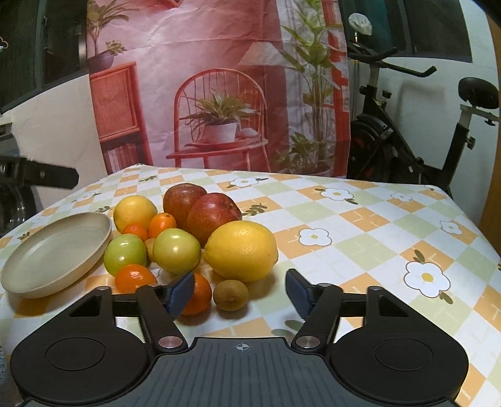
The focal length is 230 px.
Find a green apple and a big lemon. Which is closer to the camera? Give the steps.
Green apple: at (126, 249), depth ≈ 21.0 cm
Big lemon: at (240, 249), depth ≈ 18.5 cm
Comparison: 18.5 < 21.0
Answer: big lemon
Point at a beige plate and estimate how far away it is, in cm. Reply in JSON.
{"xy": [63, 250], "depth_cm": 27.3}
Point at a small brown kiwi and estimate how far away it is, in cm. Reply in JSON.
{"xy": [230, 294], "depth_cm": 17.2}
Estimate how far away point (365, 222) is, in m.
0.280
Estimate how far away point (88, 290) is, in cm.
20.8
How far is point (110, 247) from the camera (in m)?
0.210
